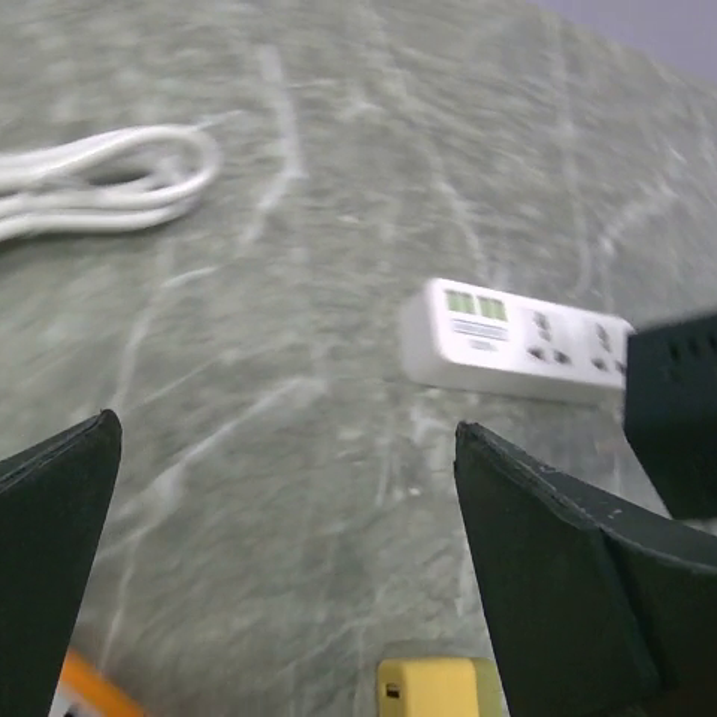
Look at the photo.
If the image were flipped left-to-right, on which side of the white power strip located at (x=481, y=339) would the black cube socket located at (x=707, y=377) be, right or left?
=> left
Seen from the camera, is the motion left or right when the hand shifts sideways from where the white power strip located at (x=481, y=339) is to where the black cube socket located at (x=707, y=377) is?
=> right
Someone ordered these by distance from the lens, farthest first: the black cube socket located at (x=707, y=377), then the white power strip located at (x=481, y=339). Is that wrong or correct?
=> wrong
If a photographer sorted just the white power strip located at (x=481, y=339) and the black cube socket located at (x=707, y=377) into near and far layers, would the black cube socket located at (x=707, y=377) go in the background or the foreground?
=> the foreground
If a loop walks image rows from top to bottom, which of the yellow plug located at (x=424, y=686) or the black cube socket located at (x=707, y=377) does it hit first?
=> the black cube socket
